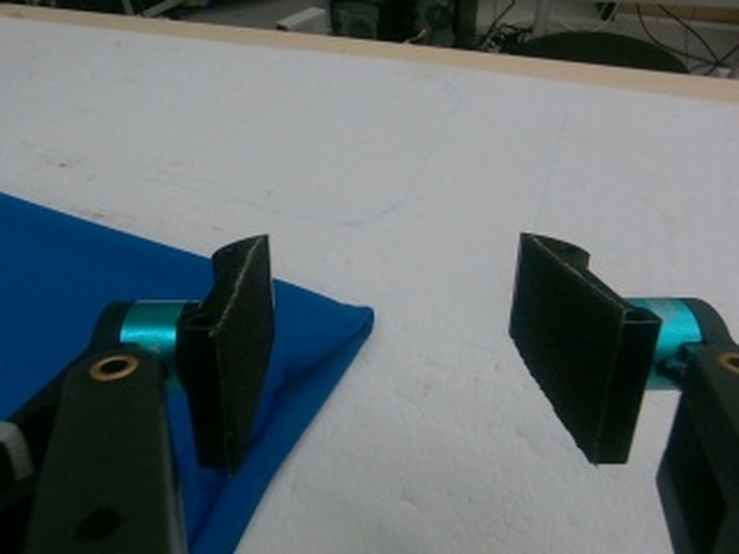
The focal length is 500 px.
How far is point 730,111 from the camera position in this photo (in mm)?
328

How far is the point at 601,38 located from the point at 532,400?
39.11 inches

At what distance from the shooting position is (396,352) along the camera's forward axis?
21.1cm

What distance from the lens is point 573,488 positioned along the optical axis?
0.171m

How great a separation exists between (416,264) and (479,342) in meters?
0.052

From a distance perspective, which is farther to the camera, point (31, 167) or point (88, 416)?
point (31, 167)

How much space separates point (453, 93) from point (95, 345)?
0.336 m

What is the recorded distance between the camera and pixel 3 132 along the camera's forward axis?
36.3 centimetres

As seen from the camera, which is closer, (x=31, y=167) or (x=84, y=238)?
(x=84, y=238)

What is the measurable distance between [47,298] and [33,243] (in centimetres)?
4.8

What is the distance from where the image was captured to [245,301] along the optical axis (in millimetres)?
89

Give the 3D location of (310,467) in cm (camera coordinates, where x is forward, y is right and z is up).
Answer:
(17.8, -2.1, -6.8)

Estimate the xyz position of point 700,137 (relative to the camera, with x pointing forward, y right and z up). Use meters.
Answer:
(0.309, 0.198, 0.084)

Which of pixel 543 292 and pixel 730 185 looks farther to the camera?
pixel 730 185

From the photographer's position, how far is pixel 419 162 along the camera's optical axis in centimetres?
30.5

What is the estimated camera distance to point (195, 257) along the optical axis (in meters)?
0.247

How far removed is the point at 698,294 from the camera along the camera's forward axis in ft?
0.742

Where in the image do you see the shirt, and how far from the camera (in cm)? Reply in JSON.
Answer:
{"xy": [28, 287], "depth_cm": 24.3}
